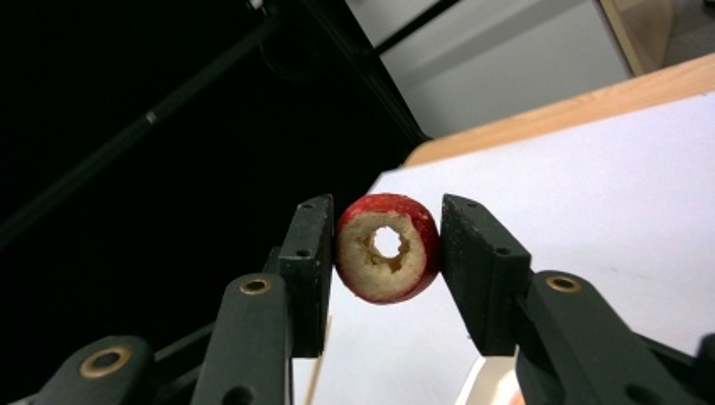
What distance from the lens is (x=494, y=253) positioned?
0.069 meters

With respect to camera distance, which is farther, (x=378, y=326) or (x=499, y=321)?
(x=378, y=326)

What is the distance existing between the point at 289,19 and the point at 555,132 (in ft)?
4.072

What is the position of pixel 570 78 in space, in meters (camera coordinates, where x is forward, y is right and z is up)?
(1.387, 0.815, 0.471)

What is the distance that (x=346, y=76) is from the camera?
1431mm

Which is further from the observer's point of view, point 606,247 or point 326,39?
point 326,39

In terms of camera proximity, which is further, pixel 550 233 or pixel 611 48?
pixel 611 48

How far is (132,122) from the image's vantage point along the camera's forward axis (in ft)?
3.526

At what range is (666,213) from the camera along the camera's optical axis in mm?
235

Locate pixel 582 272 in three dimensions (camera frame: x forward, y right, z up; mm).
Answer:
(244, 151, -47)

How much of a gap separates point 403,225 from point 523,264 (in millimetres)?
28

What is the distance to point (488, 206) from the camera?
0.367 m

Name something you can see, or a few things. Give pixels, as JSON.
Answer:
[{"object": "cored fruit", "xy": [388, 247]}]

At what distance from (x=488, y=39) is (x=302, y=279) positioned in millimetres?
1621

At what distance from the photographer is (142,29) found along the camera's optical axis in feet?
3.629

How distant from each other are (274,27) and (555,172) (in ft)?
4.157

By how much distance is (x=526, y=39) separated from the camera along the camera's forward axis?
1.379 m

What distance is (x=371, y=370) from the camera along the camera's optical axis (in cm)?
30.8
